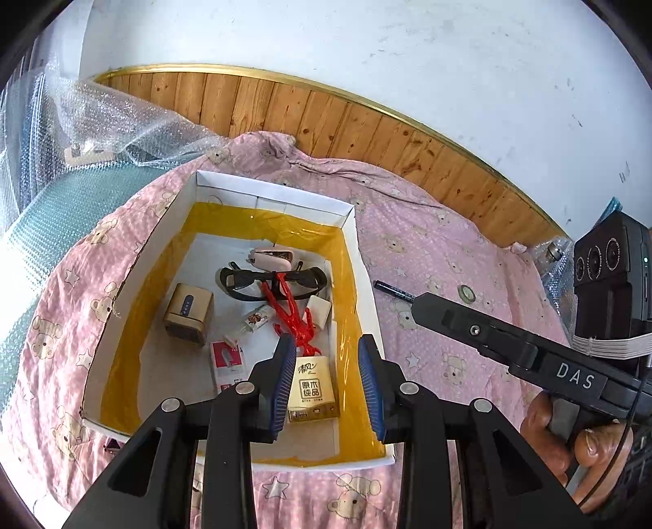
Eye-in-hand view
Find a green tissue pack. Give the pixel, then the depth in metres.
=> This image doesn't seem to have a green tissue pack in it.
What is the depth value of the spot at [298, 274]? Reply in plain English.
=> The range from the camera to the spot at [298, 274] is 0.349 m.
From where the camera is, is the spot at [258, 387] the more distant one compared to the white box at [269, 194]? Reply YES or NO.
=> NO
